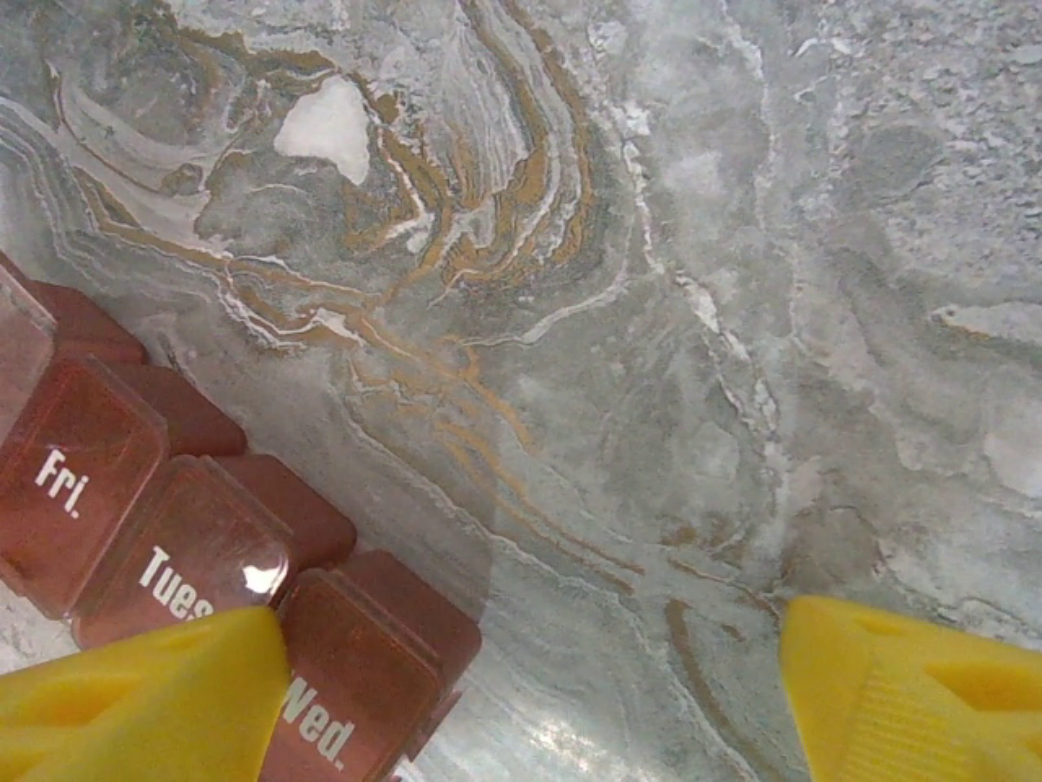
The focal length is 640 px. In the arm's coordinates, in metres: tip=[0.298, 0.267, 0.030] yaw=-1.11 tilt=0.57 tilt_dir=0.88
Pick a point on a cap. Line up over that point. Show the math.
Cap: pixel (218, 533)
Spot straight below the gripper: (551, 607)
Offset right in the picture ~ -0.048 m
Offset up in the picture ~ 0.014 m
Picture right, in the arm's axes = (cos(yaw), sin(yaw)) = (cos(-1.11), sin(-1.11)) = (0.445, -0.896)
Picture up, in the arm's axes = (-sin(yaw), cos(yaw)) = (0.896, 0.445)
Move = offset right * picture right + offset up * picture up = -0.048 * (0.445, -0.896) + 0.014 * (0.896, 0.445) = (-0.009, 0.049) m
New position = tip + move = (0.298, 0.267) + (-0.009, 0.049) = (0.289, 0.316) m
Length of the move = sqrt((-0.009)**2 + 0.049**2) = 0.050 m
Lined up to begin with (within 0.02 m)? 0.050 >= 0.02, so no
